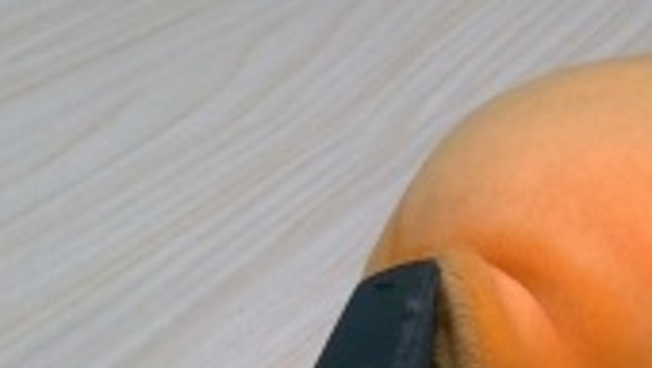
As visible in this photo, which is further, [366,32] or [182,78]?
[366,32]

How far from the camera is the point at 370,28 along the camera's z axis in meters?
0.35

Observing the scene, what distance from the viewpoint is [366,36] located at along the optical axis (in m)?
0.34

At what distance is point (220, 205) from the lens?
0.852ft

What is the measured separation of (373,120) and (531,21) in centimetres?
10.5

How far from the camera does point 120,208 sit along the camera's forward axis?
0.852ft

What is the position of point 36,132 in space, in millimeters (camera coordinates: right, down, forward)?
(-87, -15, 291)

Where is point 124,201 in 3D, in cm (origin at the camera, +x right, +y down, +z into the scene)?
(-5.6, 0.6, 26.2)

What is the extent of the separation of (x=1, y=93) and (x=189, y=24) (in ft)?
0.24

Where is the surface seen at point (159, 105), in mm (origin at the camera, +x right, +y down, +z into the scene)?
(-53, -25, 303)

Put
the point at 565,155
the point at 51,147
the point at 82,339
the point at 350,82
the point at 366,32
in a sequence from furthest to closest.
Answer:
the point at 366,32 > the point at 350,82 > the point at 51,147 > the point at 82,339 > the point at 565,155

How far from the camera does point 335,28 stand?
347 millimetres

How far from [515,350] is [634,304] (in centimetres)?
1.5

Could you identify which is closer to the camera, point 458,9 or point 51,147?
point 51,147

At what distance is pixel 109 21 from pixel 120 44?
1.9 cm

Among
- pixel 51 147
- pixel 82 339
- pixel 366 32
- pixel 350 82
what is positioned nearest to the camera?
pixel 82 339

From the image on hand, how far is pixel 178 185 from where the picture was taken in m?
0.27

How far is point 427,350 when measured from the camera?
0.09 metres

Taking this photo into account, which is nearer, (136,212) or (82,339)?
(82,339)

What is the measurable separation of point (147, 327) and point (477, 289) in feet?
0.47

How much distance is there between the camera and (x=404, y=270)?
3.83 inches

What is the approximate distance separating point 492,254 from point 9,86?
0.825 ft

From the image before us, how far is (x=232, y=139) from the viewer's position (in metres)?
0.29
